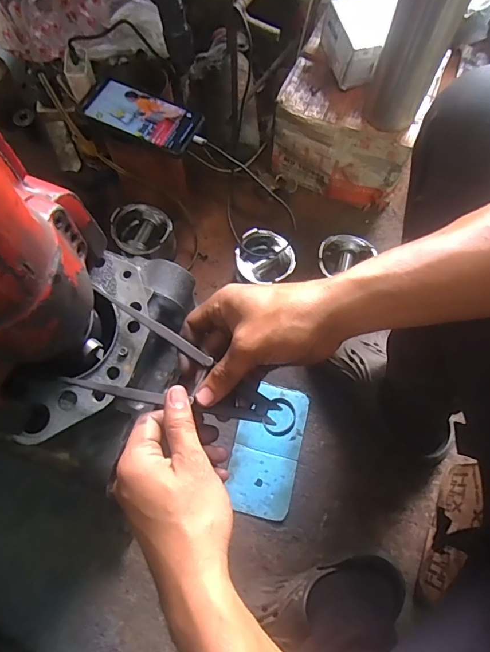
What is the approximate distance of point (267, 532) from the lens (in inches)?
24.18

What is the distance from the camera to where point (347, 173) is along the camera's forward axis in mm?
711

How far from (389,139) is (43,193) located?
513 mm

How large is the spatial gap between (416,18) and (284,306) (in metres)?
0.420

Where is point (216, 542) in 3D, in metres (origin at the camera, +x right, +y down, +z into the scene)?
(-0.017, 0.131, 0.257)

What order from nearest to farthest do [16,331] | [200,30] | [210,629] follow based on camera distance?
[210,629] < [16,331] < [200,30]

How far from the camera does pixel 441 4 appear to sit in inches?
18.43

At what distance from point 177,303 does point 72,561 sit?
1.422 ft

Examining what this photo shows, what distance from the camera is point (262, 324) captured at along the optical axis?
0.302 meters

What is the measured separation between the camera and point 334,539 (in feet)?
2.003

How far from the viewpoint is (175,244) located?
73.5cm

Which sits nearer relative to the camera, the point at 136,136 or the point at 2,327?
the point at 2,327

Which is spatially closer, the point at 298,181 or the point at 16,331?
the point at 16,331

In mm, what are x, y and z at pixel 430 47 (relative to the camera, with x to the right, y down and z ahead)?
(222, -335, 514)

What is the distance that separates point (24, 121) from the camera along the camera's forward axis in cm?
76.4

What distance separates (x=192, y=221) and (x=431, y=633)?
25.96 inches

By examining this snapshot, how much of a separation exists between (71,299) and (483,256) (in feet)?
0.910

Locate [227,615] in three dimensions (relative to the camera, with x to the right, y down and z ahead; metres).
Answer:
(-0.009, 0.159, 0.235)

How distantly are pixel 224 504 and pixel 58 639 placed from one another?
1.569 feet

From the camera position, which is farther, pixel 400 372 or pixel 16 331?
pixel 400 372

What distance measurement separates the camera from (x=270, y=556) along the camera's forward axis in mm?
603

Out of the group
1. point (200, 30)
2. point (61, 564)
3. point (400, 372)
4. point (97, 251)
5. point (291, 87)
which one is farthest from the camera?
point (200, 30)

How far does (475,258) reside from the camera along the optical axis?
0.291 metres
